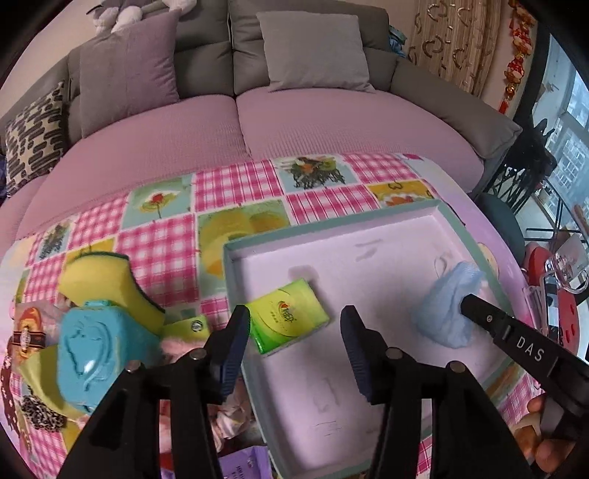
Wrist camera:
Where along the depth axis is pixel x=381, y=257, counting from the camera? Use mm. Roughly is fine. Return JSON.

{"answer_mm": 244}

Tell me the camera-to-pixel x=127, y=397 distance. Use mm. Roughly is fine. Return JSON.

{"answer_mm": 52}

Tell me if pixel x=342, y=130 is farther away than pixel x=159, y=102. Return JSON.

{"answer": false}

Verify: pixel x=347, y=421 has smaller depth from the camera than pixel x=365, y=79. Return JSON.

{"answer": true}

